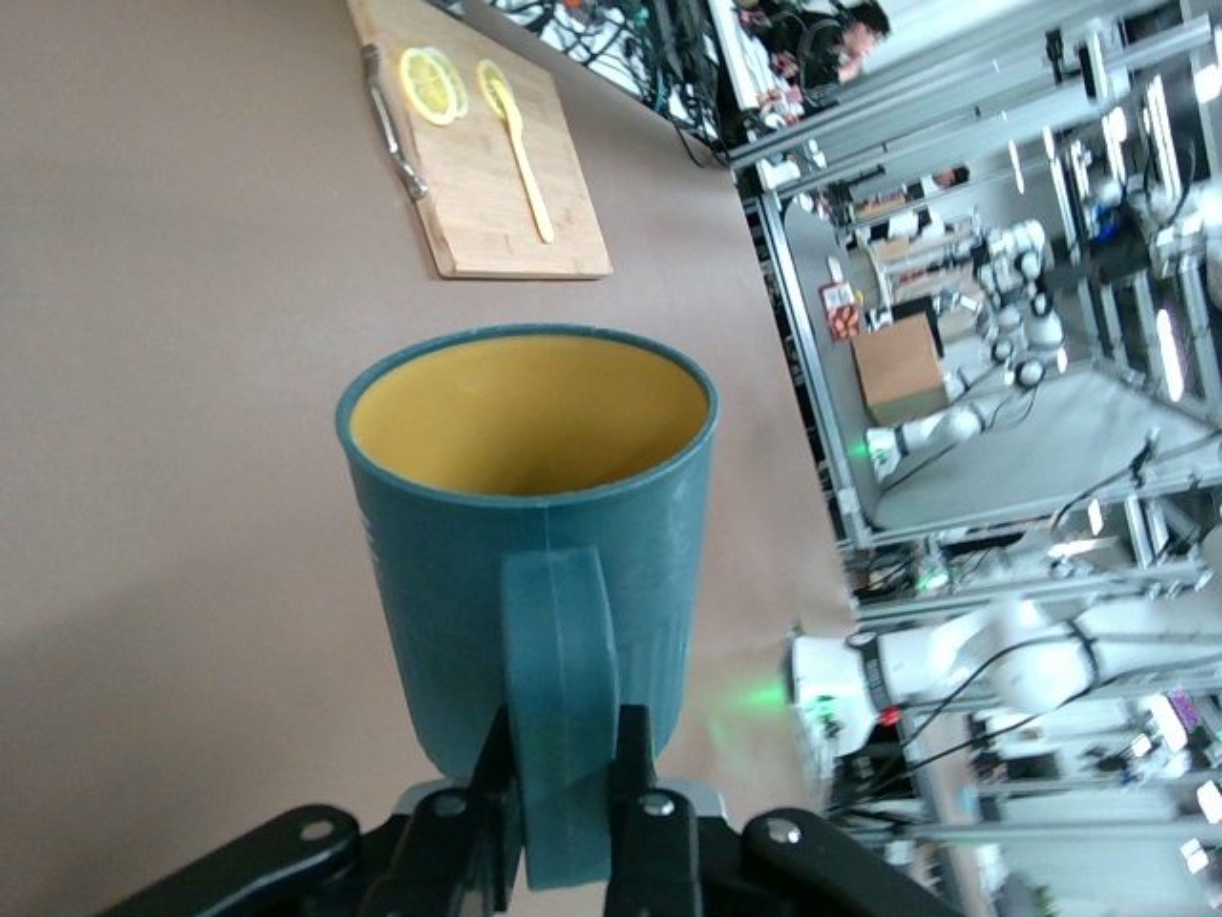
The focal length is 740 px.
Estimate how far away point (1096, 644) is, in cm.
95.4
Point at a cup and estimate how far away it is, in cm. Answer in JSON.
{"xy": [527, 459], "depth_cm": 20.6}
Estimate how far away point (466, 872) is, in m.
0.10
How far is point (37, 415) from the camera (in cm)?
30.5
